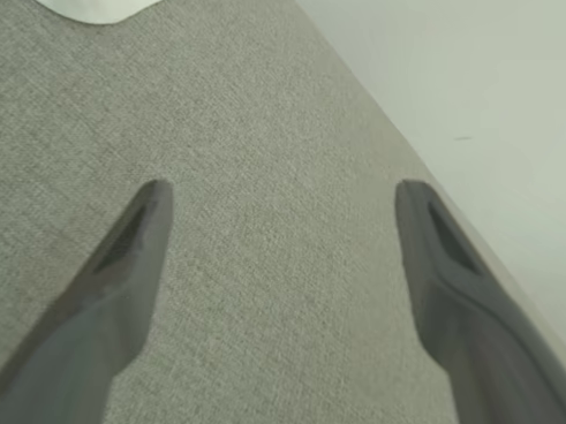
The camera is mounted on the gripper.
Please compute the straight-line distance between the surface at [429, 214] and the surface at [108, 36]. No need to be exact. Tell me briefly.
Somewhere around 15 cm.

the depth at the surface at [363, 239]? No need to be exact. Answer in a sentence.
The surface at [363, 239] sits about 29 cm away.

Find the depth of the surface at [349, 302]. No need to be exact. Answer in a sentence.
It's about 26 cm away.

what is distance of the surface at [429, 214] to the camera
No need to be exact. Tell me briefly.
Maybe 10 cm.

